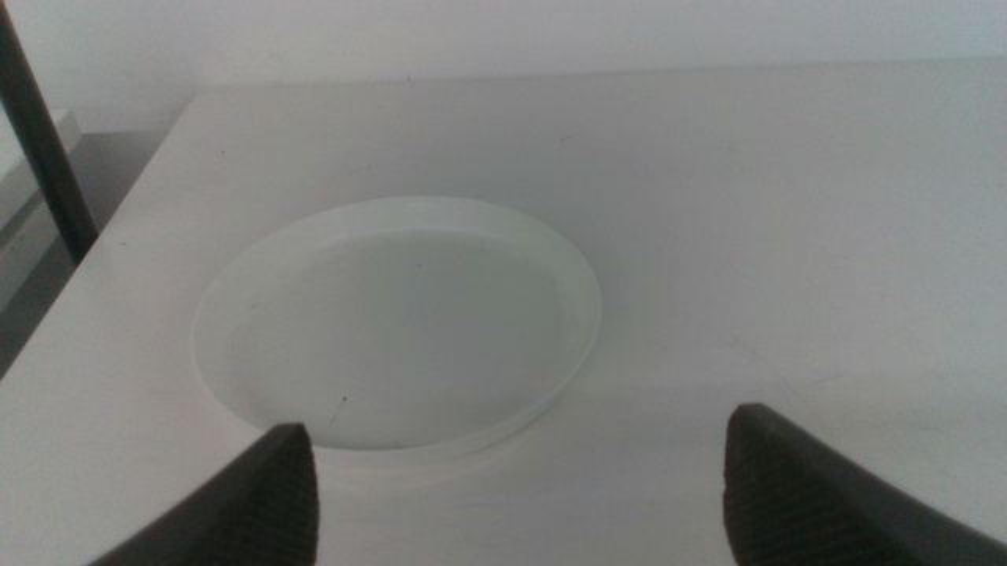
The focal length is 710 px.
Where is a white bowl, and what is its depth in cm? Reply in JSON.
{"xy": [402, 321], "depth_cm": 34.7}
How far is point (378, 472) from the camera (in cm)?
27.5
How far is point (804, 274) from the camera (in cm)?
37.7
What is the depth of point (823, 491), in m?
0.088
